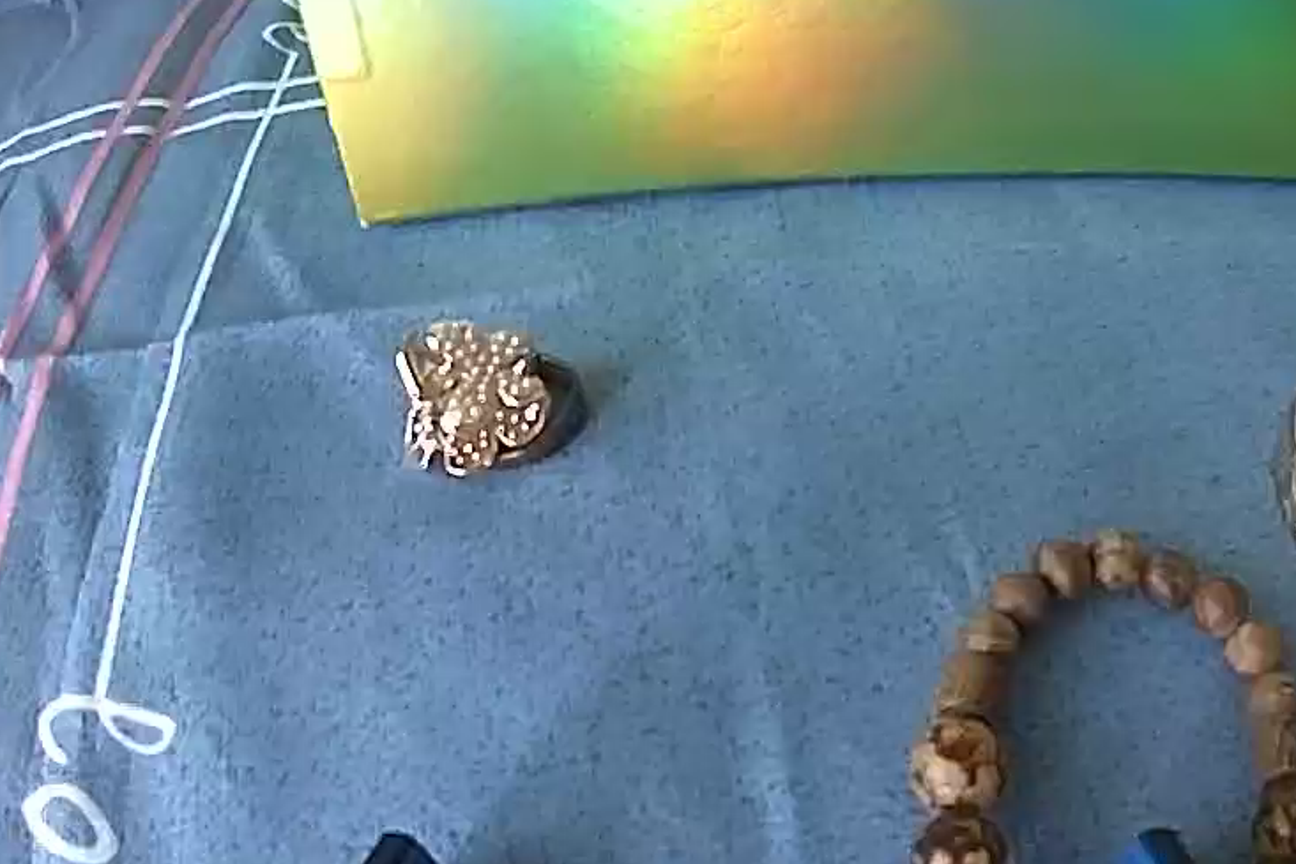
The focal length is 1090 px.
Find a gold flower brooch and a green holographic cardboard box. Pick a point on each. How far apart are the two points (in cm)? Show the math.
Gold flower brooch: at (490, 401), depth: about 15.0 cm
Green holographic cardboard box: at (950, 22), depth: about 16.9 cm
Gap across the image: about 9.9 cm
Depth gap = 16.9 - 15.0 = 1.9 cm
Distance = sqrt(gap across the image^2 + depth gap^2) = sqrt(9.9^2 + 1.9^2) = 10.1 cm
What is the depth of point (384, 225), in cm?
19.5
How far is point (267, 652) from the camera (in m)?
0.14
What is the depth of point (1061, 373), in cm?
17.0
